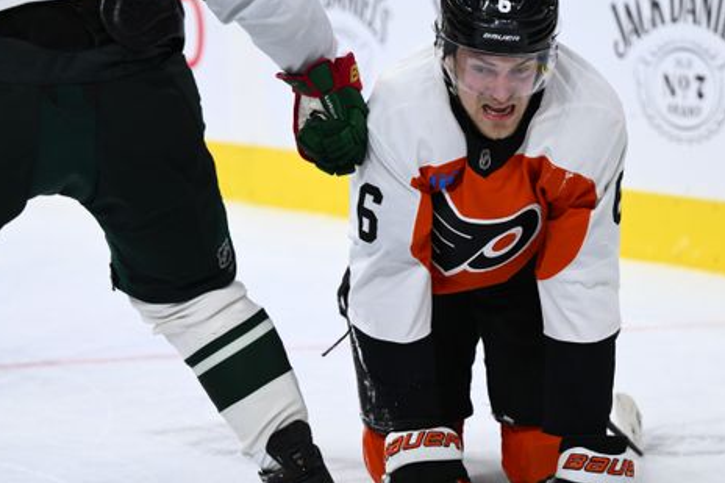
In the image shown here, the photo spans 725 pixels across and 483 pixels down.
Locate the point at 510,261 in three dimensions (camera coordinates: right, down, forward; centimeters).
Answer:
(22, 3, 554)

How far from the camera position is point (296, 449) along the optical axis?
498 centimetres

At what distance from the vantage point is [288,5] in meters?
5.01

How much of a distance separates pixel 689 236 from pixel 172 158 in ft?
18.1

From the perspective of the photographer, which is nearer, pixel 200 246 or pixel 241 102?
pixel 200 246

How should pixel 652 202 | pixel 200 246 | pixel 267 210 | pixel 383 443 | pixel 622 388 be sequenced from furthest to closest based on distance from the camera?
pixel 267 210
pixel 652 202
pixel 622 388
pixel 383 443
pixel 200 246

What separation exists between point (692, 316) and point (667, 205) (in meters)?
1.44

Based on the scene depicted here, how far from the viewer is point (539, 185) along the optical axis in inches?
207

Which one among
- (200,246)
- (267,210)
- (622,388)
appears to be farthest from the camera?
(267,210)

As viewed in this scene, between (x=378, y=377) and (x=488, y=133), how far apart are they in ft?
1.43

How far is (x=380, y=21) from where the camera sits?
469 inches

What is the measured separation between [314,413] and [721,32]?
123 inches

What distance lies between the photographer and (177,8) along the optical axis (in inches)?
188

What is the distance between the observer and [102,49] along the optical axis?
4678 millimetres

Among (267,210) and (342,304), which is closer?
(342,304)

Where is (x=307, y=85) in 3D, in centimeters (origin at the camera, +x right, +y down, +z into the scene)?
(-8, -22, 521)

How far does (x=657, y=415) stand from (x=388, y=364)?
166 cm

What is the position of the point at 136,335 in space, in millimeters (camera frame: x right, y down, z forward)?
(-517, 215, 8565)

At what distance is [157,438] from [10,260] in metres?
4.15

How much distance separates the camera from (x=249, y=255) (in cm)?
1086

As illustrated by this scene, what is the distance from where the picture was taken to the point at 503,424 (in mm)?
5912

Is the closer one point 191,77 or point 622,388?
point 191,77

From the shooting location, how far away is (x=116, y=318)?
9001 millimetres
